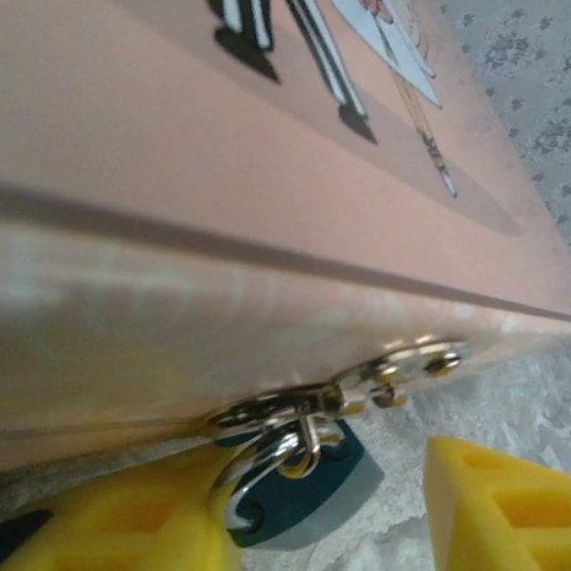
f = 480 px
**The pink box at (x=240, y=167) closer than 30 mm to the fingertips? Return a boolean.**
False

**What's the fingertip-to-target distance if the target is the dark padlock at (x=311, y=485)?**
The gap is 1.5 cm.

